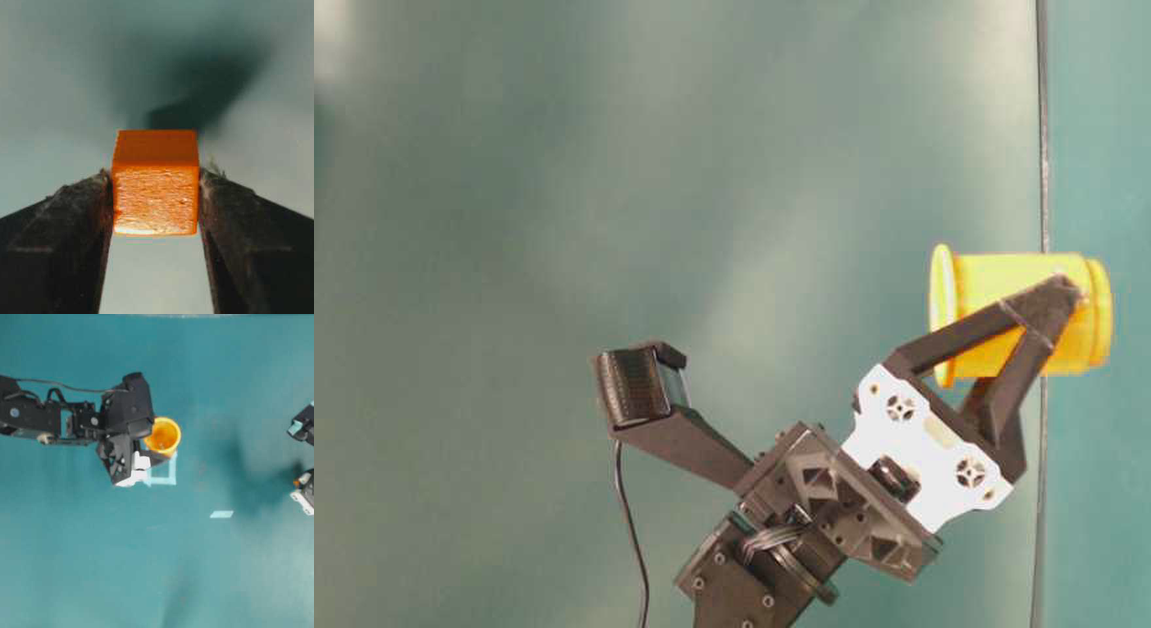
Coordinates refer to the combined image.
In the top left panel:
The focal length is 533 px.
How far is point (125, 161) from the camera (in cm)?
13.9
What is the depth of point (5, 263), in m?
0.085
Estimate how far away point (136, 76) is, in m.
0.180
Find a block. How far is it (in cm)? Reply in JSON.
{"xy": [155, 182], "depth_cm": 13.9}
